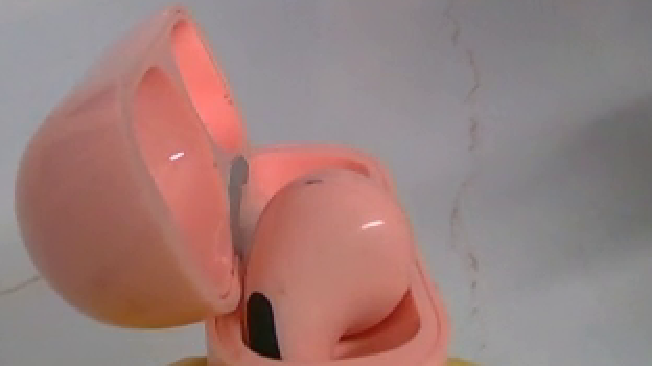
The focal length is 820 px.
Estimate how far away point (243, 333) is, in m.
0.07
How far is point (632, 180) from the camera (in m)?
0.29
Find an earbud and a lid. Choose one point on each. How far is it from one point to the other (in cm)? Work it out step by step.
Earbud: pixel (335, 243), depth ≈ 7.0 cm
Lid: pixel (126, 220), depth ≈ 6.5 cm
Offset across the image ≈ 1.7 cm
Depth offset = 7.0 - 6.5 = 0.5 cm
Total distance = sqrt(offset across the image^2 + depth offset^2) = sqrt(1.7^2 + 0.5^2) = 1.8 cm
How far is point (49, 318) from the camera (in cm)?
23.8
